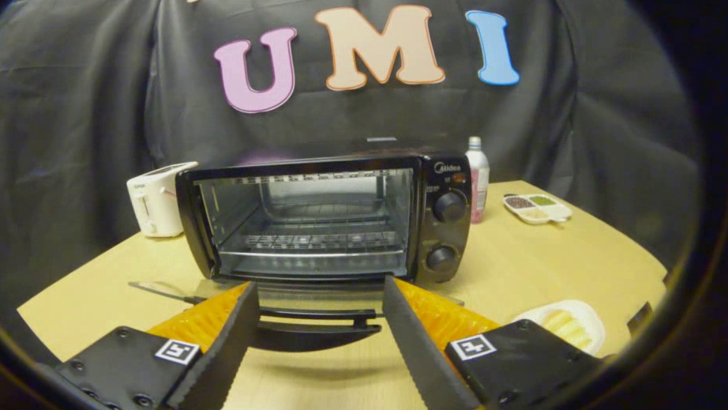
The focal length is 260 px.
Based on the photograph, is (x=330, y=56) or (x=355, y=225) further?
(x=330, y=56)

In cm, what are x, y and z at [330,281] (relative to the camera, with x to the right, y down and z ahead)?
(-4.1, 11.5, 32.2)

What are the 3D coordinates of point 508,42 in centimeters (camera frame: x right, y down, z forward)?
(50.4, -57.4, 57.2)

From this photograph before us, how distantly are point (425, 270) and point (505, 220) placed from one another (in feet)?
1.09

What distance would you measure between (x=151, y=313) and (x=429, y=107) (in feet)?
2.73

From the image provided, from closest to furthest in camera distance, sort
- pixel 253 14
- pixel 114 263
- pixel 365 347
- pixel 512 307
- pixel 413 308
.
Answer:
1. pixel 413 308
2. pixel 365 347
3. pixel 512 307
4. pixel 114 263
5. pixel 253 14

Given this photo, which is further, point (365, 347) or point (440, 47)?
point (440, 47)

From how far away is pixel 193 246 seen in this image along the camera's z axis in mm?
284

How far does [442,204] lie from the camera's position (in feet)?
0.88

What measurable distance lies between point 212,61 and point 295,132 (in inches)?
16.42

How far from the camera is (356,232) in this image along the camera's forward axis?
0.44m

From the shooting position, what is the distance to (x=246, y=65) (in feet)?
2.04

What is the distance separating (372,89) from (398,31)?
231mm

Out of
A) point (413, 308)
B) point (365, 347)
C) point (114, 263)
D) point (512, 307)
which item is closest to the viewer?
point (413, 308)

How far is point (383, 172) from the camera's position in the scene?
0.26 metres

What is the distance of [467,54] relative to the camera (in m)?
0.61

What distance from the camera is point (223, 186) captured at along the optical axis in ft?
1.05

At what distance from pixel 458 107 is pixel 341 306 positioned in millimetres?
675

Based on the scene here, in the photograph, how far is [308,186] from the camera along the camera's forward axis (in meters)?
0.50

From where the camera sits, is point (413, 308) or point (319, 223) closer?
point (413, 308)

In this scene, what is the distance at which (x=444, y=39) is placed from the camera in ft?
1.93

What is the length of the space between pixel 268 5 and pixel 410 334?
95.0cm

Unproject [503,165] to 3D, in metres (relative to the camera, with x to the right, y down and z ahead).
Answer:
(0.461, -0.135, 0.751)
